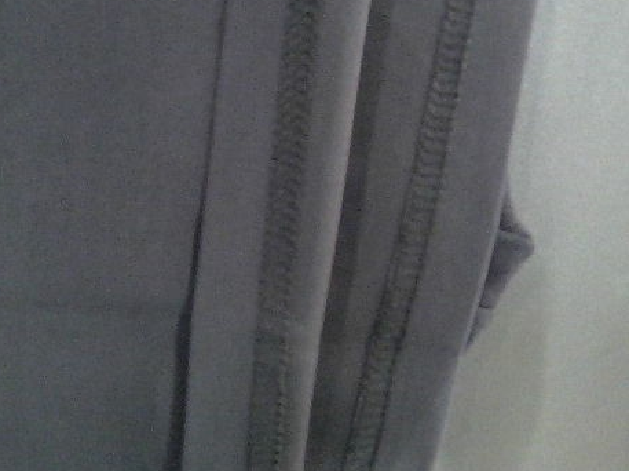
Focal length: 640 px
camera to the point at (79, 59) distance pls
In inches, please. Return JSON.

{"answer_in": 5.0}

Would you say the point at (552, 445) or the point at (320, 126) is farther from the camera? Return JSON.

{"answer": "point at (552, 445)"}

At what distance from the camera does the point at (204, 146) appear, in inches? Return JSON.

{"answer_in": 5.2}

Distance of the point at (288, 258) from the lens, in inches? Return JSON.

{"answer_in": 5.3}

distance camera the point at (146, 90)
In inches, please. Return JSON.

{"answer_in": 5.1}

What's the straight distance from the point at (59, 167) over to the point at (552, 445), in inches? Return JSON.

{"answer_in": 5.3}

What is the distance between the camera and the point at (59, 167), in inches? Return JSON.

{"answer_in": 5.1}

